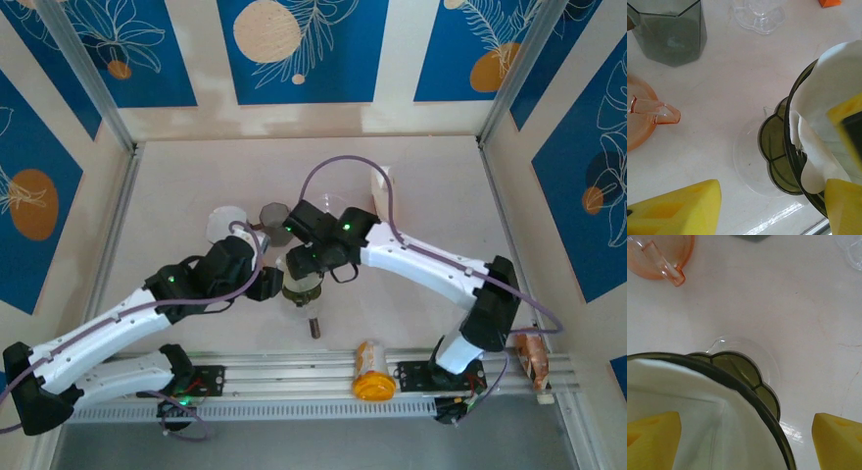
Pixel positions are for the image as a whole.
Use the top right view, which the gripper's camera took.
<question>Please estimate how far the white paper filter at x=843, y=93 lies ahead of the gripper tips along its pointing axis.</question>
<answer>About 5.7 centimetres.</answer>
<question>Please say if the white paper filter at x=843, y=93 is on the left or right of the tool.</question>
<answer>Right for the white paper filter at x=843, y=93.</answer>
